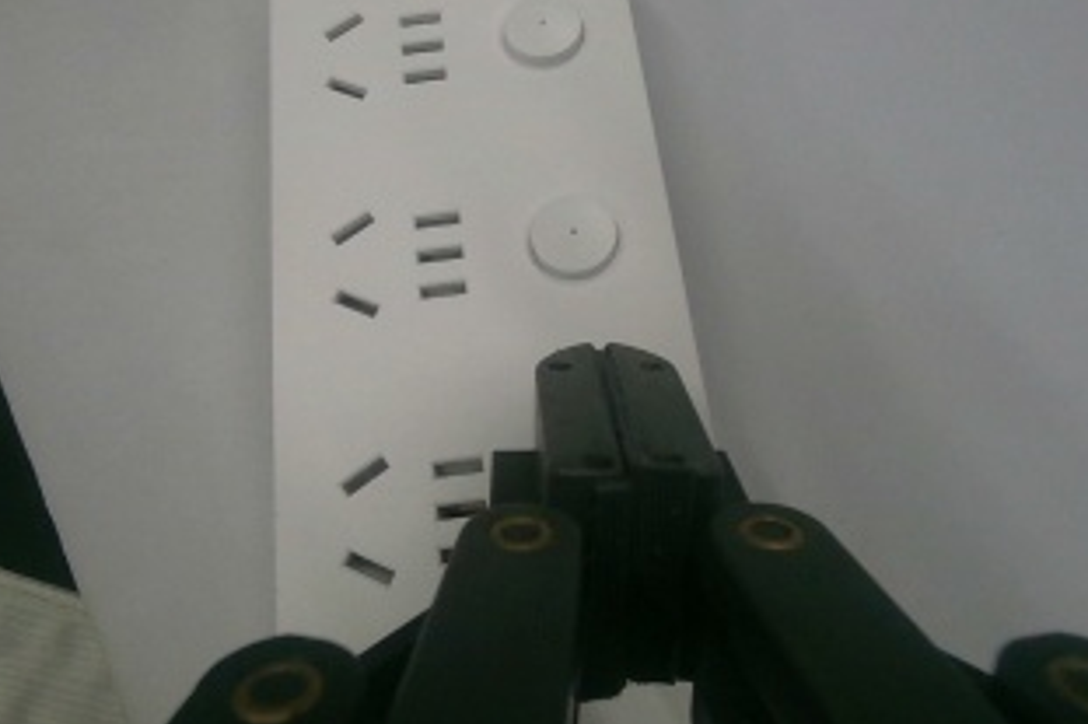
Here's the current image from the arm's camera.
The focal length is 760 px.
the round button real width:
1.4 cm
